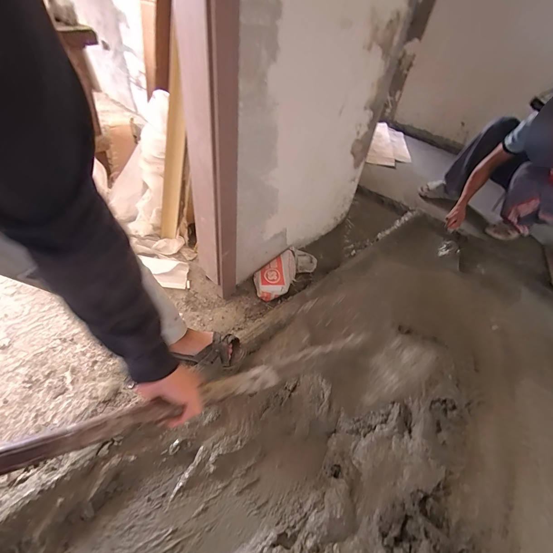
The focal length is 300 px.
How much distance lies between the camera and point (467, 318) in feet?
3.580

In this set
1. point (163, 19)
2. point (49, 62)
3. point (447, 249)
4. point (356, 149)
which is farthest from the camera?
point (447, 249)

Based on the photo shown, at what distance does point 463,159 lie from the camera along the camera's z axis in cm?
146.9

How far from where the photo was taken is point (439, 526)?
64.8 centimetres

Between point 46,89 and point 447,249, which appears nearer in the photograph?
point 46,89

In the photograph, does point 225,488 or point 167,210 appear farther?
point 167,210

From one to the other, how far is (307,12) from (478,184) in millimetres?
1062

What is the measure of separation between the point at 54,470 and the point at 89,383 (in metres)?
0.215

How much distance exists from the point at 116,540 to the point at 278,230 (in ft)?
3.055

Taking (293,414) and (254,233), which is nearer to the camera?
(293,414)

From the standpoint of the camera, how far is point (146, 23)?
1.308m

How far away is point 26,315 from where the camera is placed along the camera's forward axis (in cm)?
95.0

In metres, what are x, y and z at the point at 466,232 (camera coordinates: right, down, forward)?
(0.914, -0.211, 1.454)

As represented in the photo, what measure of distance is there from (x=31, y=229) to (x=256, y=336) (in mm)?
708

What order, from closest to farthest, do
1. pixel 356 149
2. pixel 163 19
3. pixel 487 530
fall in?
1. pixel 487 530
2. pixel 163 19
3. pixel 356 149

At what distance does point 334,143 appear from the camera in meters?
1.046

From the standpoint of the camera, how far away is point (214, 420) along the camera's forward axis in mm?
768

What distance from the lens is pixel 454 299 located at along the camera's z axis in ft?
3.793

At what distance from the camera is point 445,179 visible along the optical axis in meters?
1.614

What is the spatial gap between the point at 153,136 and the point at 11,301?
0.737 metres

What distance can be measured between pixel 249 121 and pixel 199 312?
614mm

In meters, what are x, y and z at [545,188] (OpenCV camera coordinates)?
(1.057, -0.344, 1.184)

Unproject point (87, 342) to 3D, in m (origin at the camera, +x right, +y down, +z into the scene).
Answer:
(-0.568, 0.198, 0.908)
